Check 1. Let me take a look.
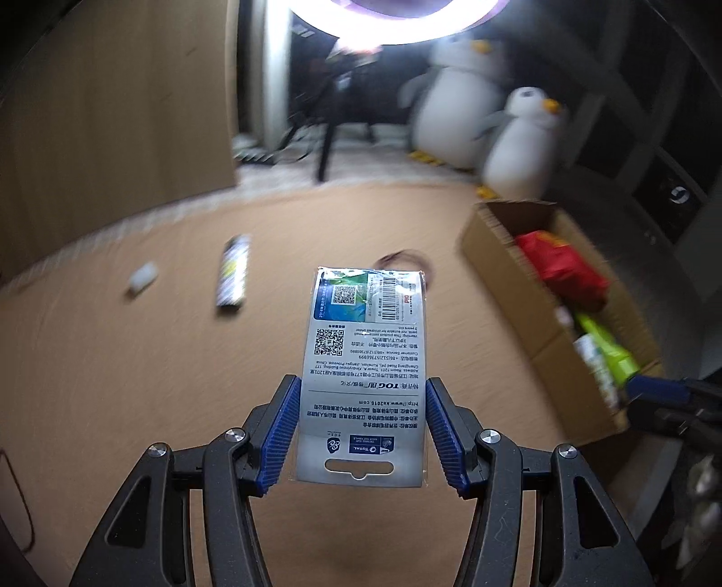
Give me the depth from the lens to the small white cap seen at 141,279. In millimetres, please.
212 mm.
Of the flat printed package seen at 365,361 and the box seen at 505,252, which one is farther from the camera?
The box.
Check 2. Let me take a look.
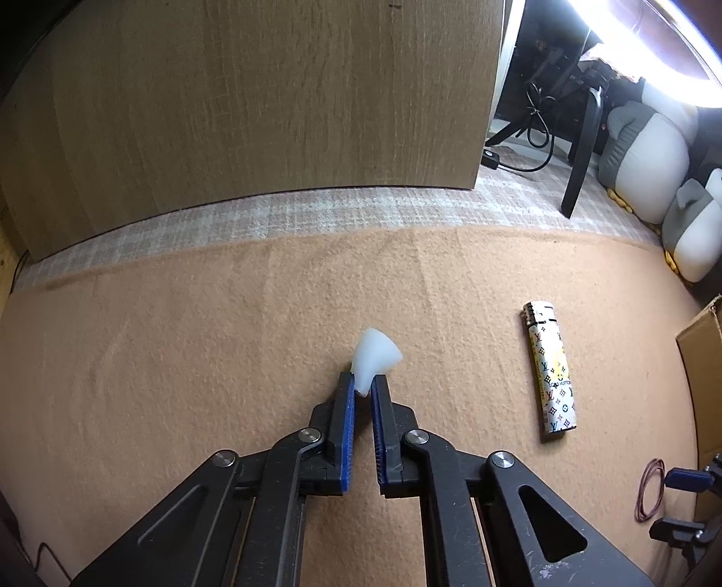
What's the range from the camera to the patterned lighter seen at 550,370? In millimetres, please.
128 mm.
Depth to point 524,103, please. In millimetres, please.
213 mm.
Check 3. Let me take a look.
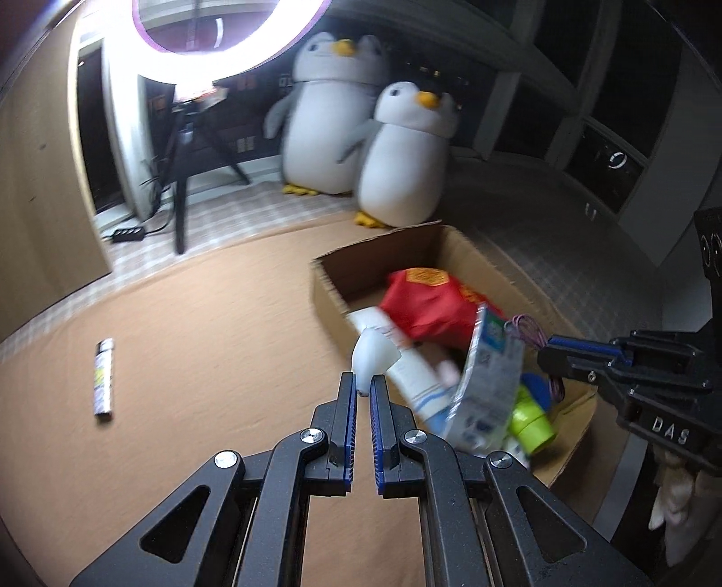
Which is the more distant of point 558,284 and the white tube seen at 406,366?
Point 558,284.
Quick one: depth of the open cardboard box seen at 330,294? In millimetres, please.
210 mm.
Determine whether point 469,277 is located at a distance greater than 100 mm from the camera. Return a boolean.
True
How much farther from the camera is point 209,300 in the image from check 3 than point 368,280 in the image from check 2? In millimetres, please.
99 mm.
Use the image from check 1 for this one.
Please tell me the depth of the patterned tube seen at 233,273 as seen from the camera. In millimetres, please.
231 mm.
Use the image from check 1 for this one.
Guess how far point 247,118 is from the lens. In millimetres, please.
363 mm.
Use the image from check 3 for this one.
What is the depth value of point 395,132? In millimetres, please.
279 mm.
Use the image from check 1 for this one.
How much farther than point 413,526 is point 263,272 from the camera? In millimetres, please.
104 mm.
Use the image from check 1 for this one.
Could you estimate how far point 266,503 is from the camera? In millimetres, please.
141 mm.
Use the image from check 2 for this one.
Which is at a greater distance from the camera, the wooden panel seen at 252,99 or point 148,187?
Point 148,187.
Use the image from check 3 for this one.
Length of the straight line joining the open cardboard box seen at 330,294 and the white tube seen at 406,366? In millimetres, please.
82 mm.
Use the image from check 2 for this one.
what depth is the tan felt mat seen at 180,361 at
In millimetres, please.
129 mm.
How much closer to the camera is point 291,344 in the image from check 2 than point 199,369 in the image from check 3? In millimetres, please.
75 mm.
